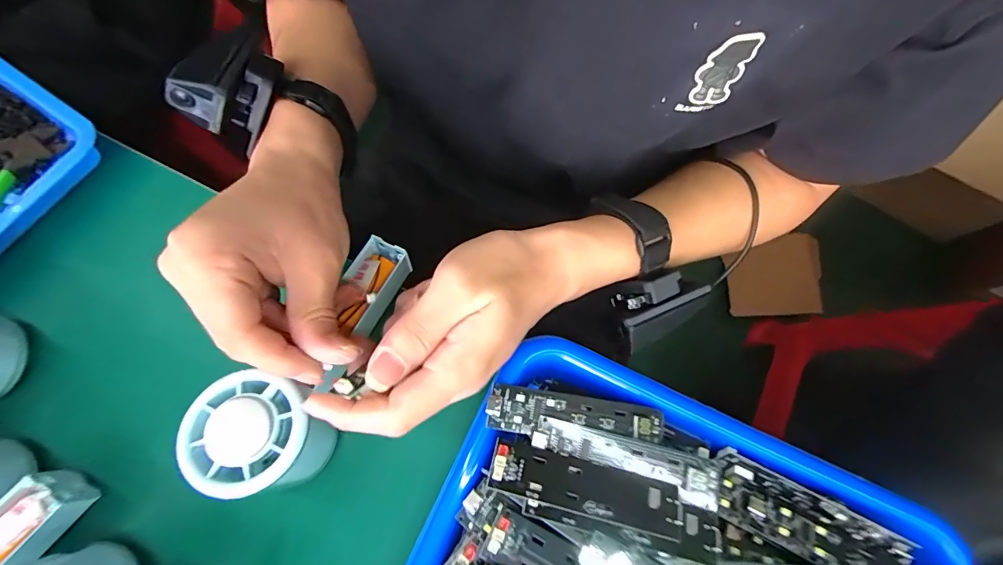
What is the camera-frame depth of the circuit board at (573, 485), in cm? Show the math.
Edges: (492, 462), (681, 516)
Real size across the line of sight ~ 9.3 cm
Size in pixels = sqrt((681 - 492)**2 + (516 - 462)**2) = 197 px
Focal length ~ 430 px
Depth = focal length * real size / size in pixels = 430 * 9.3 / 197 = 20.3 cm
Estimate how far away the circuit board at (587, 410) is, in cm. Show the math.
Edges: (485, 406), (666, 431)
Real size across the line of sight ~ 9.7 cm
Size in pixels = sqrt((666 - 485)**2 + (431 - 406)**2) = 183 px
Depth = focal length * real size / size in pixels = 430 * 9.7 / 183 = 22.8 cm
